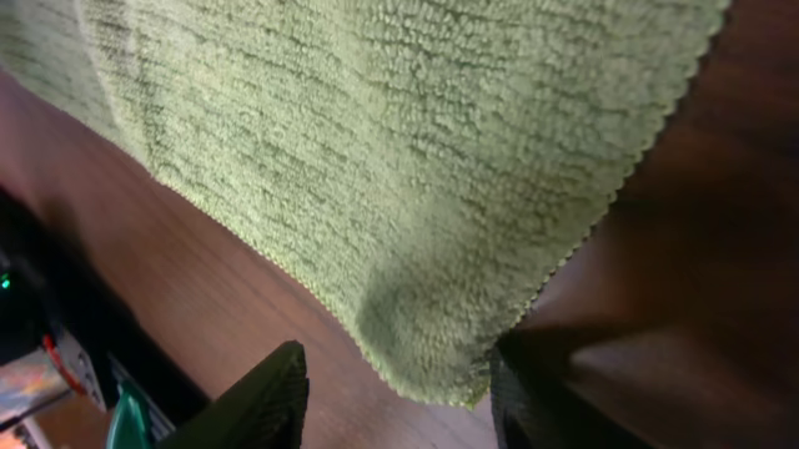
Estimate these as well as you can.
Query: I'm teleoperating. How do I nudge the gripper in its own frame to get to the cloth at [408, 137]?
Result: 0.003 metres to the right, 0.052 metres up and 0.013 metres forward
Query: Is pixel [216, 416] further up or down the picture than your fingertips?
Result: down
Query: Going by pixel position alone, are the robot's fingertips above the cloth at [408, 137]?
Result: no
